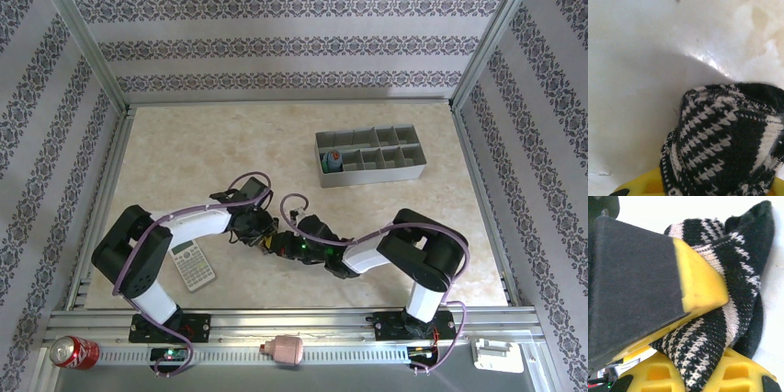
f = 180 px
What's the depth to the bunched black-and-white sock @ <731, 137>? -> 0.052 m.
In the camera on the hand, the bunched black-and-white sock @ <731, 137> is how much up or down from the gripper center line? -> Up by 0.041 m.
